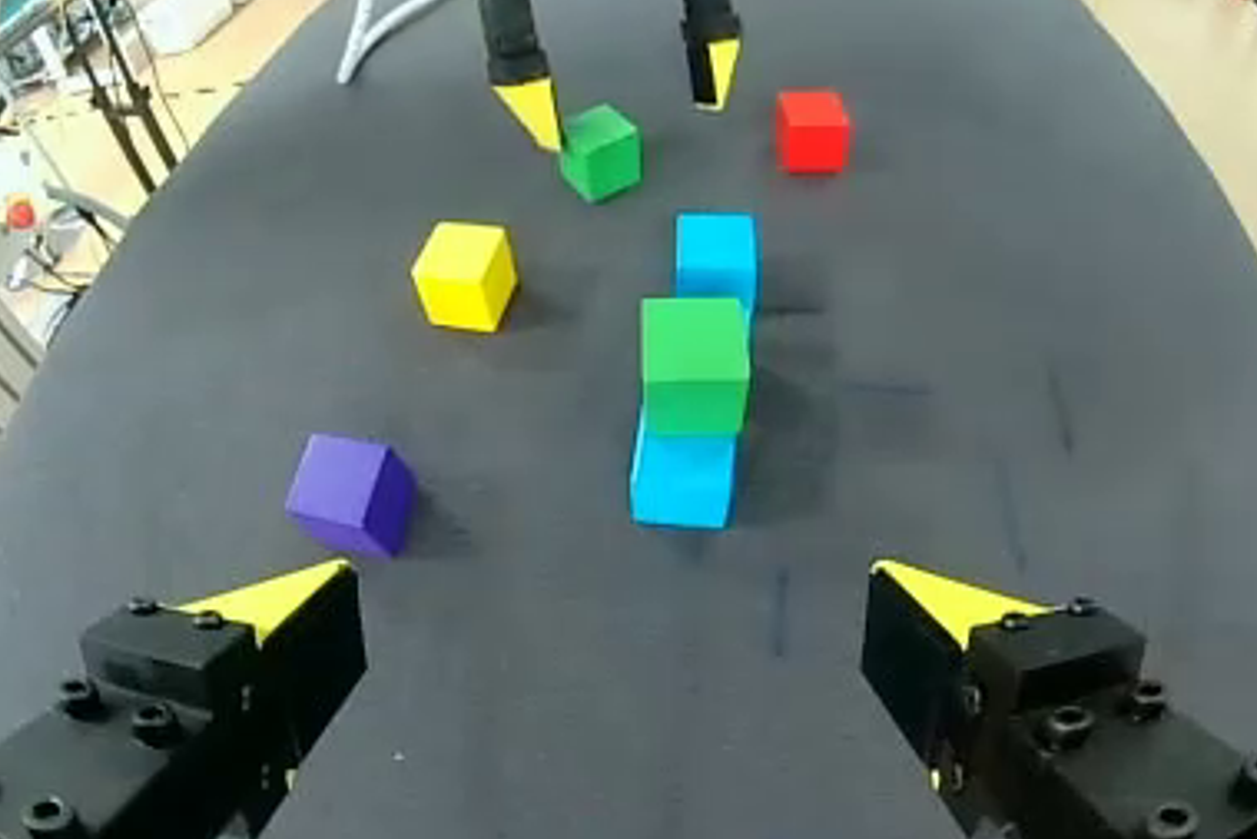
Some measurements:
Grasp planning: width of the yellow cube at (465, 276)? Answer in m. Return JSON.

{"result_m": 0.042}

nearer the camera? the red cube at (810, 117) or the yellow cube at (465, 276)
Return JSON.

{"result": "yellow cube"}

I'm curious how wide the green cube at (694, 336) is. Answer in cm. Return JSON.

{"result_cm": 2.8}

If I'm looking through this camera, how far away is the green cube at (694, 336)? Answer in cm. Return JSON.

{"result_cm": 19.7}

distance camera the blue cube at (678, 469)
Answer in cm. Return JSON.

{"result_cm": 20.8}

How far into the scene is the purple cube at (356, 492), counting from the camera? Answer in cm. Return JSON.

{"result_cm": 20.2}

